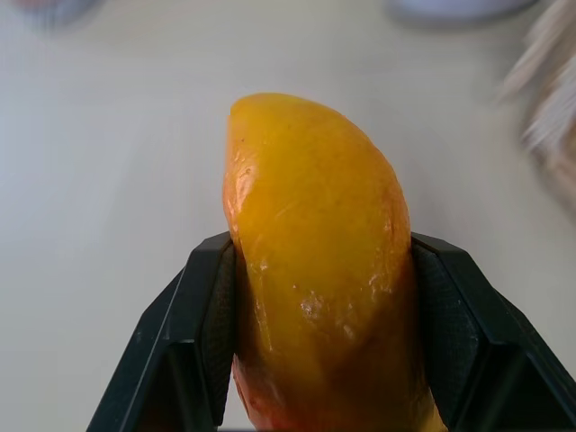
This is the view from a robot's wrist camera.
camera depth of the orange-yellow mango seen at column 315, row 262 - 7.2 cm
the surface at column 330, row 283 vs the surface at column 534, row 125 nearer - The surface at column 330, row 283
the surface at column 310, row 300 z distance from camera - 7.0 cm
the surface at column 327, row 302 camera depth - 7.0 cm
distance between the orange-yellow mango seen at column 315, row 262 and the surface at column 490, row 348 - 3.4 cm
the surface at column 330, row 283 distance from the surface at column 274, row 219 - 1.8 cm
